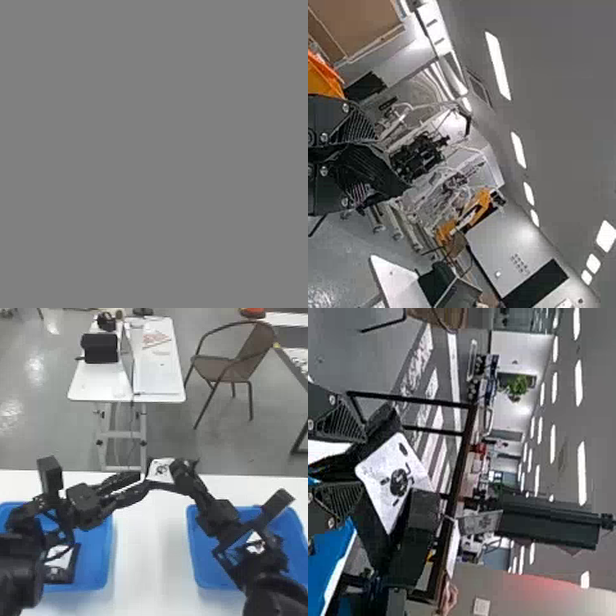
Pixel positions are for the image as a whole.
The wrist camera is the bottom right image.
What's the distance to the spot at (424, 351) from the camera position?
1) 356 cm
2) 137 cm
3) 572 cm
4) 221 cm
1
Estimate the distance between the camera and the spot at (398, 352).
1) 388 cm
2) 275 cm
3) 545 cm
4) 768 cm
2
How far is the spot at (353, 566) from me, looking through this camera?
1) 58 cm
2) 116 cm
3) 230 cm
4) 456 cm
3
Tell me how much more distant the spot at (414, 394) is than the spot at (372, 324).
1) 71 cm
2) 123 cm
2
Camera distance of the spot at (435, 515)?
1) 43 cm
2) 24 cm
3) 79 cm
2
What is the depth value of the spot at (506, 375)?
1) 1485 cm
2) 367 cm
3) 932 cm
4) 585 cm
3
